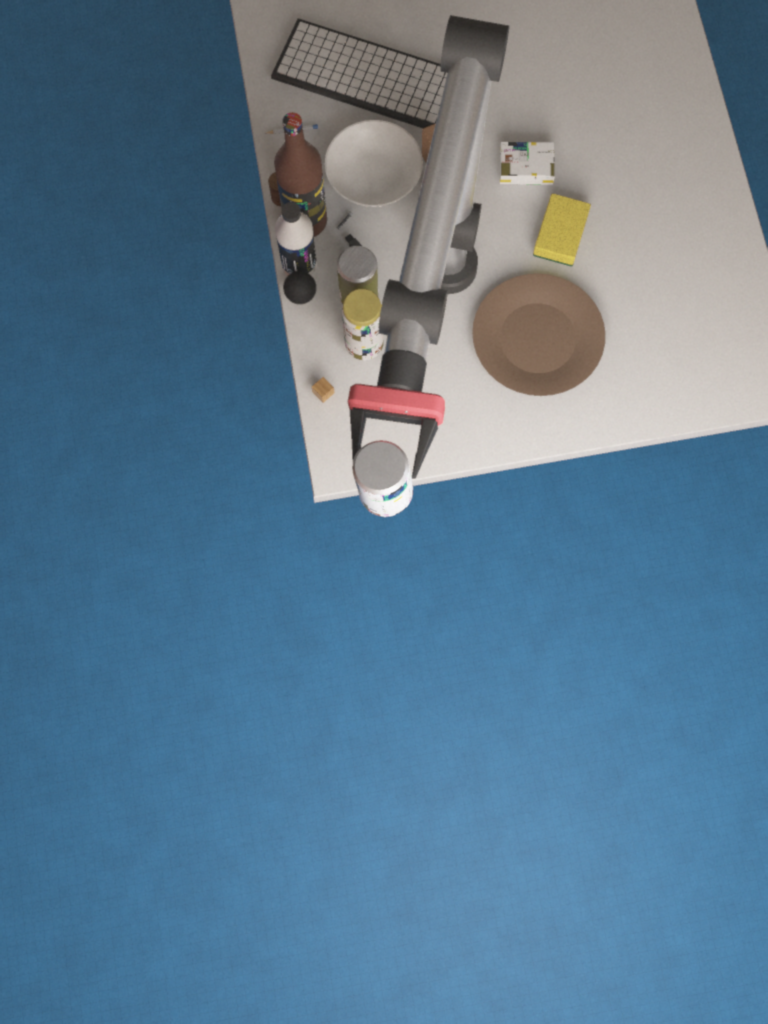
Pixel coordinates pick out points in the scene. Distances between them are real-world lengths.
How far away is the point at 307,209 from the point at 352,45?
39.2 centimetres

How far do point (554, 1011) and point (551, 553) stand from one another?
96.9 centimetres

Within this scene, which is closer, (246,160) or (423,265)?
(423,265)

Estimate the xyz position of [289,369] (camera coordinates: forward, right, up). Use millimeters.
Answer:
(3047, -223, 337)

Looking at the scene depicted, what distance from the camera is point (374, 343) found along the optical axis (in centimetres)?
211.6

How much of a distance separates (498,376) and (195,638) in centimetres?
107.2

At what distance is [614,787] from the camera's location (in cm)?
276.8

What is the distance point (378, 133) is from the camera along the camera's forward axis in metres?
2.277

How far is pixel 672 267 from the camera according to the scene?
2.219 meters

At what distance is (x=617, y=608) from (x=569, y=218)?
100.1cm

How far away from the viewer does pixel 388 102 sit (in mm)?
2296

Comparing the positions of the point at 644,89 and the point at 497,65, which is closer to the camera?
the point at 497,65

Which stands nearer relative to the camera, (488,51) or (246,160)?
(488,51)

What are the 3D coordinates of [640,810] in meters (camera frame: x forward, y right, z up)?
(2.754, 0.548, -0.637)

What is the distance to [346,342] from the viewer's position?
213.9 cm

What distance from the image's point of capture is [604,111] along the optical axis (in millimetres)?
2306

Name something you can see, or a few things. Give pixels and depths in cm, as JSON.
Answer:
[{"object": "bottle", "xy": [295, 240], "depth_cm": 209.2}, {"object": "box", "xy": [527, 163], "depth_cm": 224.6}]

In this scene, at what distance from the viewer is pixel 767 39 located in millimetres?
3289
